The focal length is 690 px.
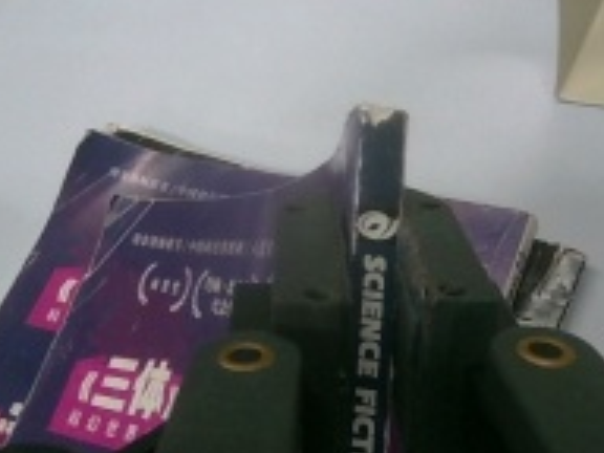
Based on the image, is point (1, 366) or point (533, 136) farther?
point (1, 366)

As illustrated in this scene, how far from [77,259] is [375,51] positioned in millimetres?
142

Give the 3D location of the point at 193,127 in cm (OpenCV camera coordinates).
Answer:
(-4.7, -4.3, 29.8)

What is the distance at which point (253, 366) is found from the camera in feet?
0.223

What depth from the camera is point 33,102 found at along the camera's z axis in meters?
0.376

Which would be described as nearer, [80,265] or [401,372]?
[401,372]

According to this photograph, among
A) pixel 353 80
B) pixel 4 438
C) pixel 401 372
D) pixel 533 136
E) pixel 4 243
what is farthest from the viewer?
pixel 4 243

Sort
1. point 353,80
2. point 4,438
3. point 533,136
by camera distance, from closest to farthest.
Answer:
point 533,136 → point 4,438 → point 353,80

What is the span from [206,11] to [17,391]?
0.654 ft

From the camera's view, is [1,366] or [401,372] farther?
[1,366]

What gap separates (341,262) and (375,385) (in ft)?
0.053

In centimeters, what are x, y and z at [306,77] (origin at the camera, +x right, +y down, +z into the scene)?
(0.2, -6.2, 28.0)

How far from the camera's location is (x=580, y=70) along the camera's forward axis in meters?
0.217

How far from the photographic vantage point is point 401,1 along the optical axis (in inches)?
10.82

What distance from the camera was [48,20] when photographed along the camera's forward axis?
0.419 m

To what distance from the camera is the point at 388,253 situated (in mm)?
91

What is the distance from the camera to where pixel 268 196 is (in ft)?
0.749

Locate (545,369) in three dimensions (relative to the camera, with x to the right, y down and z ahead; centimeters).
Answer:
(2.4, 1.4, 6.7)

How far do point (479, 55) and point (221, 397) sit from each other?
0.207 metres

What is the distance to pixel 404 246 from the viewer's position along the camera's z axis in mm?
91

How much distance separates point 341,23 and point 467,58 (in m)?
0.065

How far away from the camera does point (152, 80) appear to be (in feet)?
1.087
